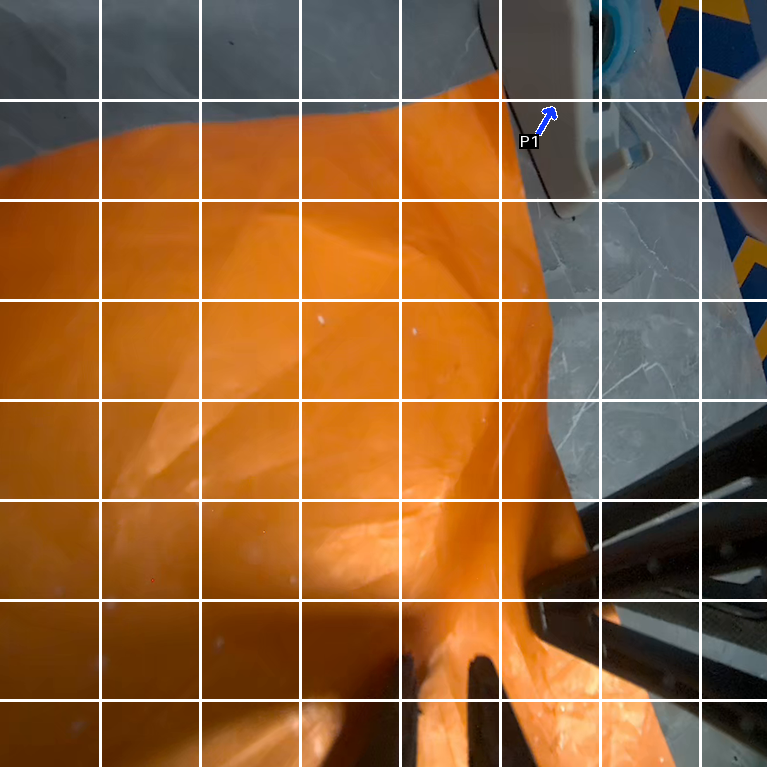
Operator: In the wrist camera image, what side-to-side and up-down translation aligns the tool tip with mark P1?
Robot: 2.3 inches right; 4.3 inches up
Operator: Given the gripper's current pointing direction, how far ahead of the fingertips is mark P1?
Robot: 9.2 inches
